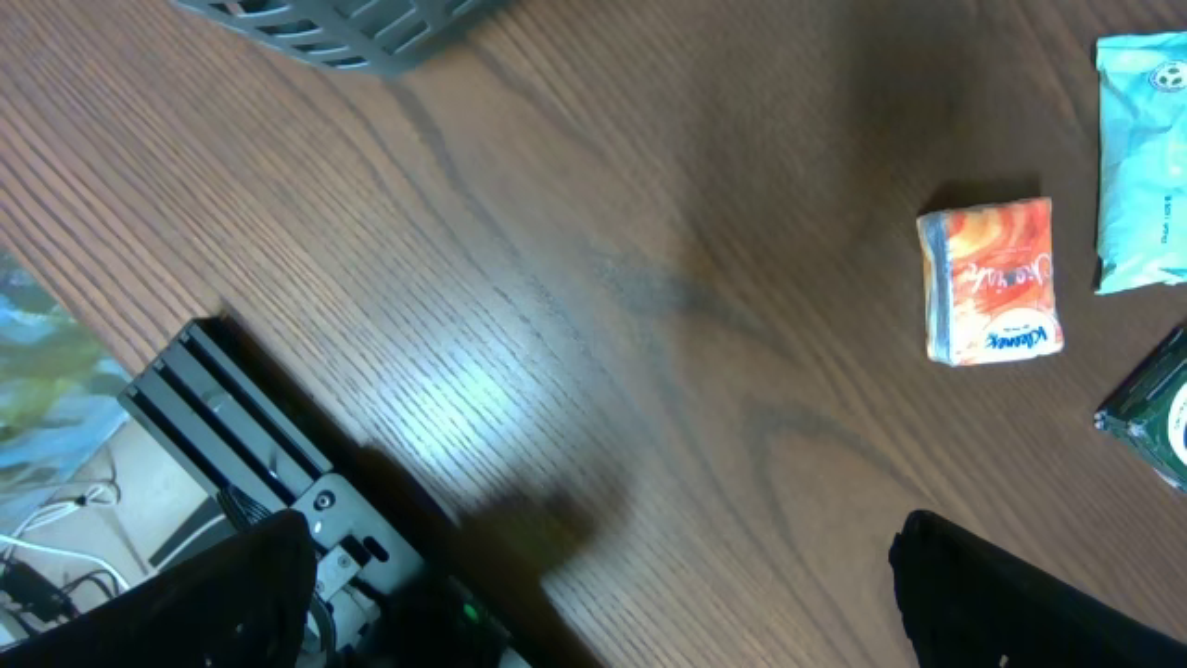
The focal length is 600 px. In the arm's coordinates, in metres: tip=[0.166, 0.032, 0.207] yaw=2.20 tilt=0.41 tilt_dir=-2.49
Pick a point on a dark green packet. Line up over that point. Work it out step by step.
Dark green packet: pixel (1143, 411)
Where the gripper would land: (602, 378)
Error right in the picture ≈ 0.261 m
Error up in the picture ≈ -0.010 m
Picture right, in the arm's axes = (cos(yaw), sin(yaw)) = (cos(2.20), sin(2.20)) = (-0.589, 0.808)
Picture up, in the arm's axes = (-sin(yaw), cos(yaw)) = (-0.808, -0.589)
Move = error right × picture right + error up × picture up = 0.261 × (-0.589, 0.808) + (-0.010) × (-0.808, -0.589) = (-0.146, 0.217) m
Goal = tip + move = (0.166, 0.032) + (-0.146, 0.217) = (0.020, 0.249) m
Length of the move = √((-0.146)² + 0.217²) = 0.262 m
Lined up before moving (within 0.02 m)? 0.262 ≥ 0.02, so no
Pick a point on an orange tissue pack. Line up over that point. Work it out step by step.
Orange tissue pack: pixel (987, 244)
Where the gripper would land: (602, 378)
Error right in the picture ≈ 0.173 m
Error up in the picture ≈ 0.067 m
Picture right, in the arm's axes = (cos(yaw), sin(yaw)) = (cos(2.20), sin(2.20)) = (-0.589, 0.808)
Picture up, in the arm's axes = (-sin(yaw), cos(yaw)) = (-0.808, -0.589)
Move = error right × picture right + error up × picture up = 0.173 × (-0.589, 0.808) + 0.067 × (-0.808, -0.589) = (-0.156, 0.100) m
Goal = tip + move = (0.166, 0.032) + (-0.156, 0.100) = (0.010, 0.132) m
Length of the move = √((-0.156)² + 0.100²) = 0.185 m
Lined up before moving (within 0.02 m)? 0.185 ≥ 0.02, so no
